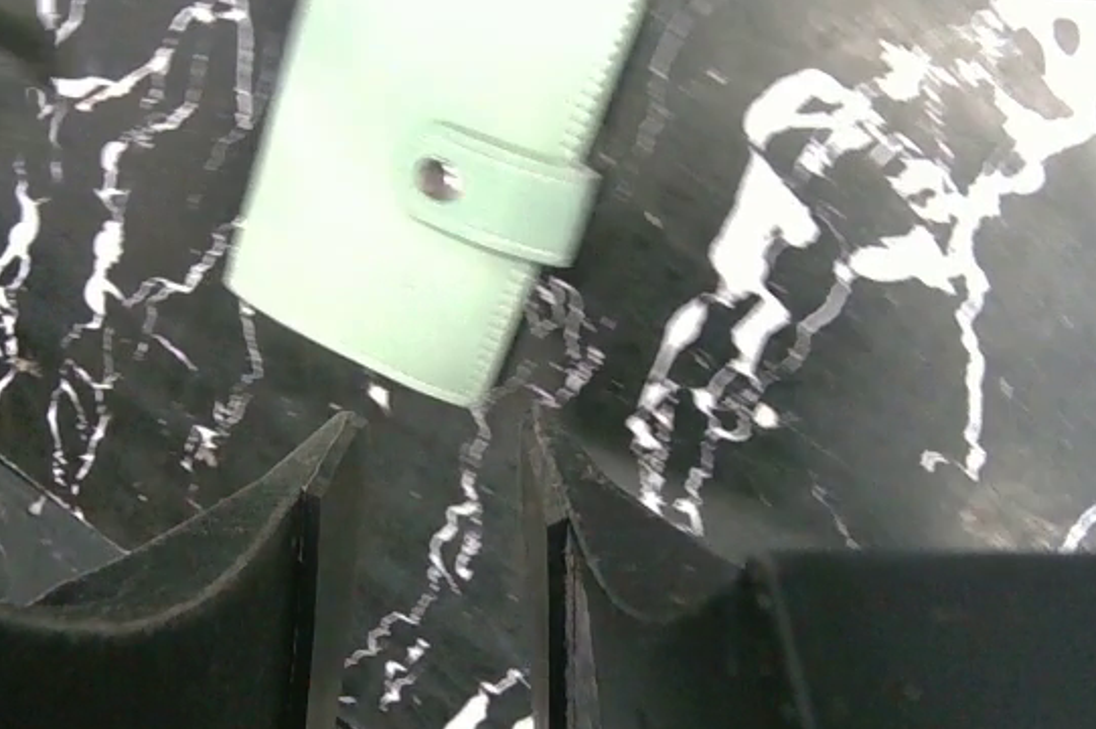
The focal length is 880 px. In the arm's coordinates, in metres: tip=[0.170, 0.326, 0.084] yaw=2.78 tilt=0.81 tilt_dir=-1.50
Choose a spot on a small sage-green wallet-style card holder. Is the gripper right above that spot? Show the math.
Small sage-green wallet-style card holder: at (420, 199)
Where the gripper would land: (565, 360)
Offset right in the image ~ -0.027 m
Offset up in the image ~ 0.039 m
Image right, in the arm's axes = (cos(yaw), sin(yaw)) = (cos(2.78), sin(2.78)) = (-0.935, 0.354)
Image up, in the arm's axes = (-sin(yaw), cos(yaw)) = (-0.354, -0.935)
Move = offset right * image right + offset up * image up = -0.027 * (-0.935, 0.354) + 0.039 * (-0.354, -0.935) = (0.011, -0.046) m
Goal = tip + move = (0.170, 0.326) + (0.011, -0.046) = (0.181, 0.280) m
Length of the move = sqrt(0.011**2 + (-0.046)**2) = 0.047 m
Lined up (within 0.02 m)? 0.047 >= 0.02, so no
